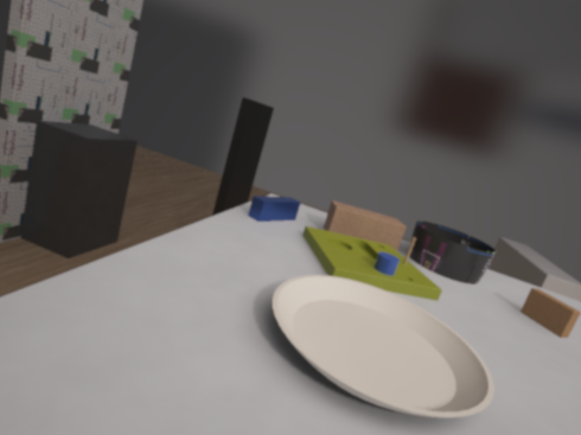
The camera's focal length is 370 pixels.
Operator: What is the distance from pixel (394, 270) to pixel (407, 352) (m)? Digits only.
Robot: 0.144
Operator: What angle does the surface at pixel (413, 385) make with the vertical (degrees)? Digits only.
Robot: 90
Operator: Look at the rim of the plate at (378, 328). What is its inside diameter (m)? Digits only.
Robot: 0.162
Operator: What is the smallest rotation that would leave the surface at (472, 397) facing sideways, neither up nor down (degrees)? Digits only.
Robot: 48
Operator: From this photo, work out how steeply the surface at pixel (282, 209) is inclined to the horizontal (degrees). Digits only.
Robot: 90
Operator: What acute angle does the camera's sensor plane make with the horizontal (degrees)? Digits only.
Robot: 76
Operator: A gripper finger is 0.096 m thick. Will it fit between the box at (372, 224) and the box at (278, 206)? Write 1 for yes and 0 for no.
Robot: 0
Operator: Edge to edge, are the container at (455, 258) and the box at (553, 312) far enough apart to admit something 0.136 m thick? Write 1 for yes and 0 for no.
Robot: 0
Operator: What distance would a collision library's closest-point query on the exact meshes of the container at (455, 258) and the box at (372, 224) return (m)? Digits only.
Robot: 0.020
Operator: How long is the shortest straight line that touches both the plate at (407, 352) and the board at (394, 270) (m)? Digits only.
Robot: 0.032
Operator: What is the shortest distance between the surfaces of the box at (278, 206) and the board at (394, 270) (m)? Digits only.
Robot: 0.052
